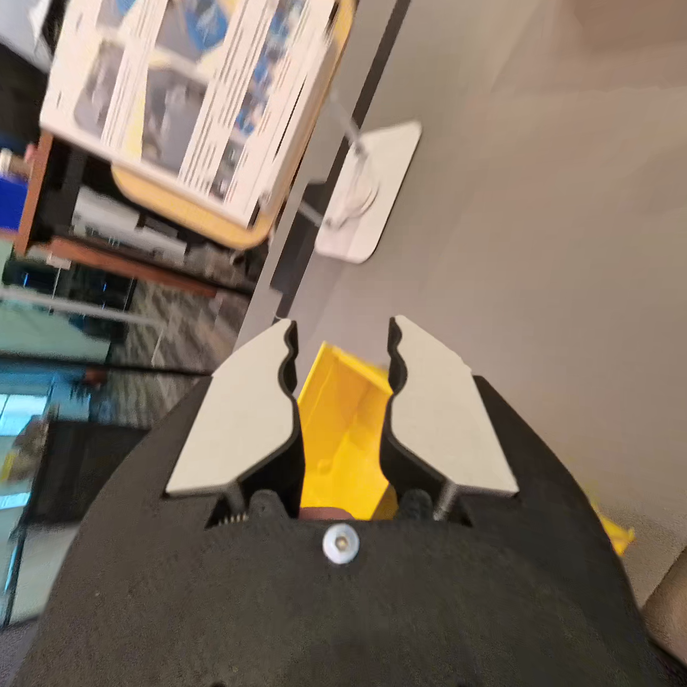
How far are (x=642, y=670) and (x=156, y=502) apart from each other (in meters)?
0.082

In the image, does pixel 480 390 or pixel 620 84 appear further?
pixel 620 84

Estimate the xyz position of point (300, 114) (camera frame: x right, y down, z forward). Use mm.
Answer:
(-51, -275, 346)

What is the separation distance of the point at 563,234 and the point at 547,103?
0.160 m

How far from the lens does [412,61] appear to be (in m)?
0.480

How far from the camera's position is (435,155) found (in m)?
0.414

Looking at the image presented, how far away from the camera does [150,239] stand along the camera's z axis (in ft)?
10.930

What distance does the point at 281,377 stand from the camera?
0.305ft

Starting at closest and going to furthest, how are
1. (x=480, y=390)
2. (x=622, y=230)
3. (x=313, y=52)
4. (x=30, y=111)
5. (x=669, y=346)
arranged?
(x=480, y=390), (x=669, y=346), (x=622, y=230), (x=313, y=52), (x=30, y=111)

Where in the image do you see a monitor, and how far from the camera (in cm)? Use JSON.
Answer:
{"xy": [193, 100], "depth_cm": 36.8}

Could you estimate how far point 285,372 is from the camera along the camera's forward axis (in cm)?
9.7

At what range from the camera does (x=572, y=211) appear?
0.284 m

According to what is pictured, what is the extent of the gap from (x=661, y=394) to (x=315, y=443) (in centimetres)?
36.4

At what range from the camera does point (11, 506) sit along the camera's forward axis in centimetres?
422.9

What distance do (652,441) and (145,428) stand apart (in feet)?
3.889

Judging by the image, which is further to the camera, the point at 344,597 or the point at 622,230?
the point at 622,230

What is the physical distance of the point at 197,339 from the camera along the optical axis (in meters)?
2.900

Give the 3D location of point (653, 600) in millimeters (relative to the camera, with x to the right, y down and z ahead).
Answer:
(241, 200, 224)
